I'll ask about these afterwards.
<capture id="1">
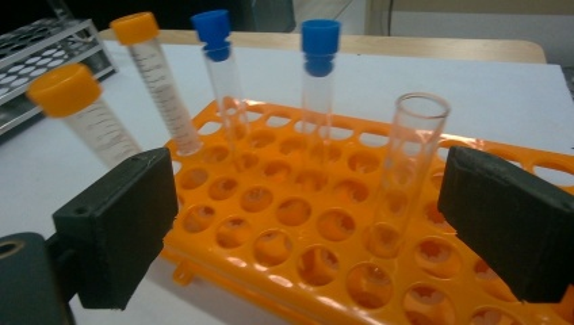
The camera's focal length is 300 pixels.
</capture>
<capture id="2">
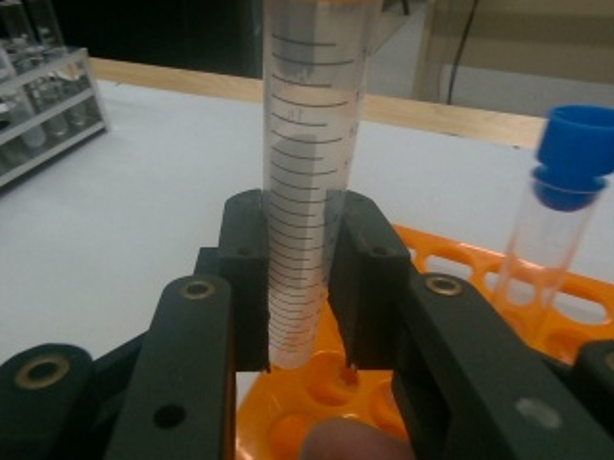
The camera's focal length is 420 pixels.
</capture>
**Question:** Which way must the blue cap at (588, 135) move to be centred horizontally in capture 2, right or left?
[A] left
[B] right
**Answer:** A

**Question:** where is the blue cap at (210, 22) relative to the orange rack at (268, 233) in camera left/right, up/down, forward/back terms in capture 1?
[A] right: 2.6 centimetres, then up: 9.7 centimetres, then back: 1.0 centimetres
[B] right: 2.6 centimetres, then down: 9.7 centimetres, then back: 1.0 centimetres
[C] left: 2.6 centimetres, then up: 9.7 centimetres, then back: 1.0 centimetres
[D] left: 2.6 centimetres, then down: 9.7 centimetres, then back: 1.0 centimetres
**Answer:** C

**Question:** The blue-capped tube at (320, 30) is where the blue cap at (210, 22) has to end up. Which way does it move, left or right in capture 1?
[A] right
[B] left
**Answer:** A

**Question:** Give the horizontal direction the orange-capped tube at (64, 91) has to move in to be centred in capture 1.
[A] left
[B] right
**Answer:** B

